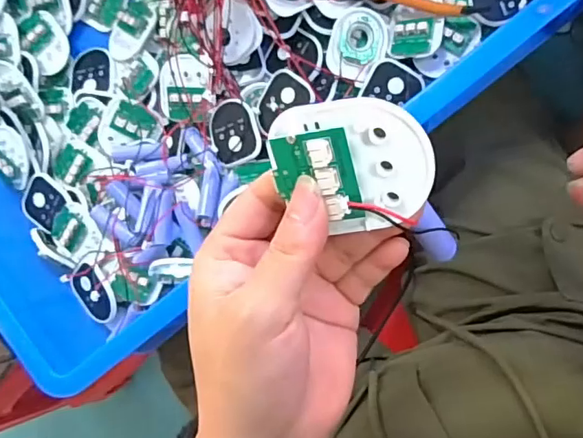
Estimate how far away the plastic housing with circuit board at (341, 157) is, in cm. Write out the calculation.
Edges: (271, 166), (435, 166)
True span: about 5.8 cm
Apparent span = 435 - 271 = 164 px
Focal length: about 520 px
Depth = focal length * true span / apparent span = 520 * 5.8 / 164 = 18.4 cm
